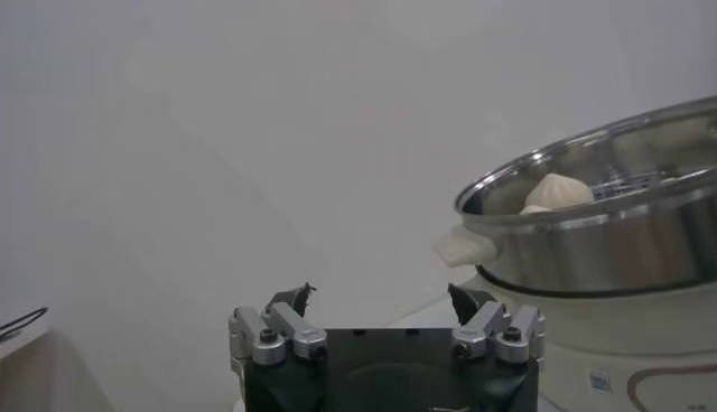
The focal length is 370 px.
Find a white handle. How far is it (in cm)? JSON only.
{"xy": [464, 247], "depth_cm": 35.0}
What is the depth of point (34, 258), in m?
0.619
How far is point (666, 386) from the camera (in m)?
0.267
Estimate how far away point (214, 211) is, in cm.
64.1
